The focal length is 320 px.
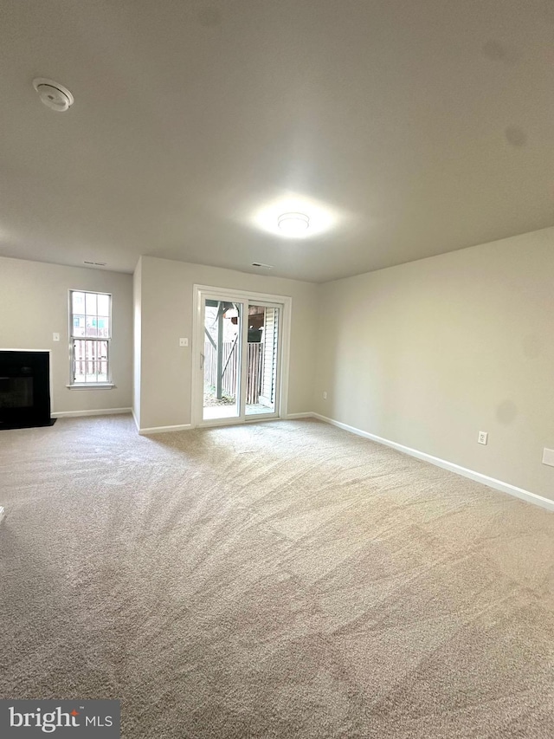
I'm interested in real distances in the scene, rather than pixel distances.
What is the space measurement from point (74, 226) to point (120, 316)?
2.38 metres

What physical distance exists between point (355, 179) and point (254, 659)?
8.53ft

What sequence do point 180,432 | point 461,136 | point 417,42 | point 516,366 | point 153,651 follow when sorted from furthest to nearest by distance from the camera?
1. point 180,432
2. point 516,366
3. point 461,136
4. point 153,651
5. point 417,42

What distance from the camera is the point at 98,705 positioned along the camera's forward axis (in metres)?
1.14

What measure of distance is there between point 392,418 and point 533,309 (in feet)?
6.42

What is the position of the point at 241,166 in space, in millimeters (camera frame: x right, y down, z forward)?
(-220, -1239, 1957)

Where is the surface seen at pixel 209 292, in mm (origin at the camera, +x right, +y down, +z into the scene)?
(-994, -1126, 4680)

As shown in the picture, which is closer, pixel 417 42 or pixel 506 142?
pixel 417 42

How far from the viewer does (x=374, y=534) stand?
2291 millimetres

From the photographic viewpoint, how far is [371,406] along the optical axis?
455cm

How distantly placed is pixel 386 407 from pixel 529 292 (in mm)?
2035

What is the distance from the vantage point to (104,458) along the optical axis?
11.3 feet

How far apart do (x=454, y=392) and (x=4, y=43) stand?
13.1ft

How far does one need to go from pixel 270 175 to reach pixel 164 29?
99cm

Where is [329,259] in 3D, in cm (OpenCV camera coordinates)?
(65, -137, 398)

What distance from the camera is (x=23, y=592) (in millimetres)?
1644

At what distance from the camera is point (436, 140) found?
1.65 meters

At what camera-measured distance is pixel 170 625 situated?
4.87ft

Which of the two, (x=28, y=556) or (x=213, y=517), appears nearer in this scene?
(x=28, y=556)

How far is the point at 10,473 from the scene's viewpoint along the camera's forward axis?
299cm

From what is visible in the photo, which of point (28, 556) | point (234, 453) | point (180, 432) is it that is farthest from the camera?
point (180, 432)

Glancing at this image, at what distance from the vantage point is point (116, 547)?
2018 millimetres

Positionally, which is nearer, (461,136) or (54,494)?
(461,136)
